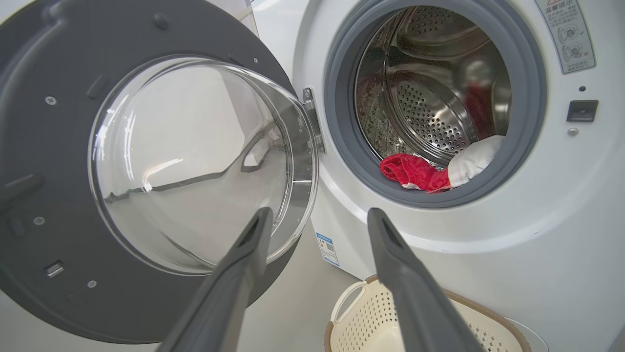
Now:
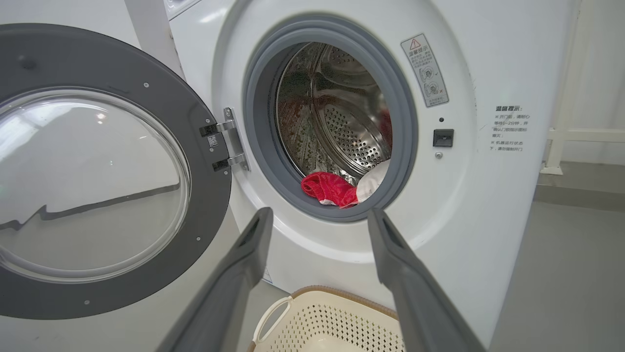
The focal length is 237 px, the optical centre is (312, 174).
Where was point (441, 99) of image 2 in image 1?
[585, 64]
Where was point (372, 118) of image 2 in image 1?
[456, 93]
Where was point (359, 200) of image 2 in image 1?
[452, 184]
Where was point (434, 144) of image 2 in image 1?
[569, 119]
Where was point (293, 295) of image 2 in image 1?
[367, 280]
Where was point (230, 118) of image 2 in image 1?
[309, 99]
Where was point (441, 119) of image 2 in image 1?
[582, 88]
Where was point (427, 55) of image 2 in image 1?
[570, 10]
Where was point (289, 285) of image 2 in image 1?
[359, 269]
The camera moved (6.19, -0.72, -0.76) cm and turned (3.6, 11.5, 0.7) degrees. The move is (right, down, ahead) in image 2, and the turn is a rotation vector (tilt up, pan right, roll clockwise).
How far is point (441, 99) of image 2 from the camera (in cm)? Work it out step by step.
In image 1: (585, 64)
Lens distortion: too large to triangulate
Depth by eye ≈ 26.6 cm
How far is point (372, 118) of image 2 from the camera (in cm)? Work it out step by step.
In image 1: (456, 93)
Lens distortion: small
With the camera's turn undone = (456, 93) rotated by (-3.6, -11.5, -0.7) degrees = (395, 115)
Disparity in x = 395 − 372 = 23 px
Pixels from centre = 395 − 312 = 83 px
Depth = (focal length × move right − pixels from centre × move ahead) ÷ disparity = (237 × 6.19 − 83 × (-0.76)) ÷ 23 = (1467.03 − (-63.08)) ÷ 23 = 1530.11 ÷ 23 = 66.5 cm
